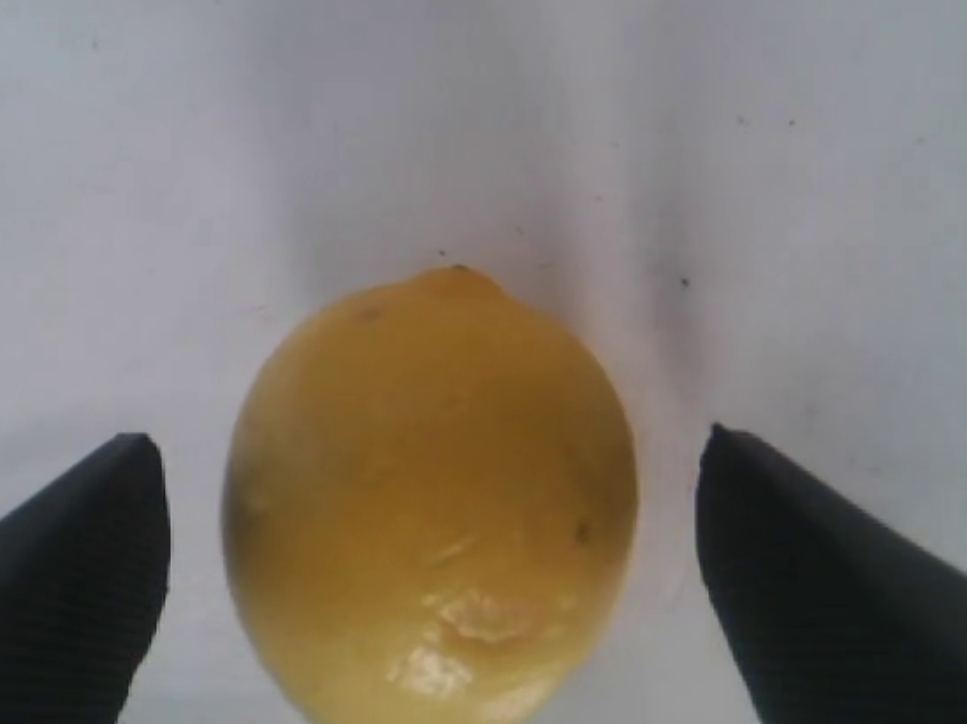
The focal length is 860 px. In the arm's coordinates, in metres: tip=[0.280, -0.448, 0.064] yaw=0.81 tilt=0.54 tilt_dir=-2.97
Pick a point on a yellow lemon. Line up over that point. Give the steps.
Yellow lemon: pixel (435, 496)
Where the gripper would land: (432, 494)
Gap right in the image ≈ 0.012 m
Gap up in the image ≈ 0.008 m
Image right, in the arm's axes = (cos(yaw), sin(yaw)) = (cos(0.81), sin(0.81)) = (0.689, 0.724)
Image up, in the arm's axes = (-sin(yaw), cos(yaw)) = (-0.724, 0.689)
Move = gap right × image right + gap up × image up = 0.012 × (0.689, 0.724) + 0.008 × (-0.724, 0.689) = (0.002, 0.014) m
New position = tip + move = (0.280, -0.448) + (0.002, 0.014) = (0.282, -0.434) m
Distance to move = √(0.002² + 0.014²) = 0.014 m
Already lined up (within 0.02 m)? 0.014 < 0.02, so yes
